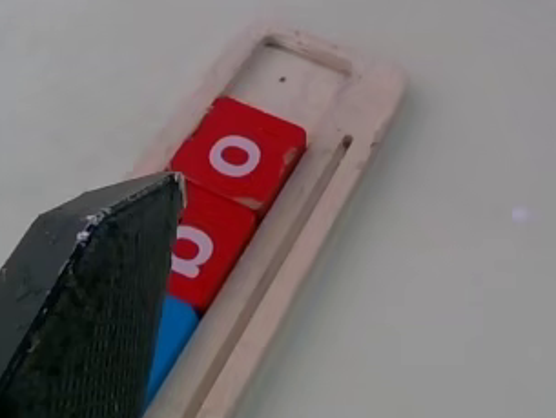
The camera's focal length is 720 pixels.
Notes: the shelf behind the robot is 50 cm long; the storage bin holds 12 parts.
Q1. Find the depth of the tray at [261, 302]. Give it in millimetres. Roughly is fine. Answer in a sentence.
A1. Relative to the camera, the tray at [261, 302] sits at a depth of 194mm.

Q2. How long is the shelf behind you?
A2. The shelf behind you is 50 cm long.

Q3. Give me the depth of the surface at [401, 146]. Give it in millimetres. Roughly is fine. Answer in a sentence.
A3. The distance from the camera to the surface at [401, 146] comes out to 223mm.

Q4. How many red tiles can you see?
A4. You can see two red tiles.

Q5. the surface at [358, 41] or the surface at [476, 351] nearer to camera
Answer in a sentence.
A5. Of the surface at [358, 41] and the surface at [476, 351], the one in front from the camera's view is the surface at [476, 351].

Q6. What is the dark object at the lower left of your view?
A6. It looks like a black gripper finger with worn edges.

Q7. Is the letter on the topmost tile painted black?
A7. No, it's white or pale pink.

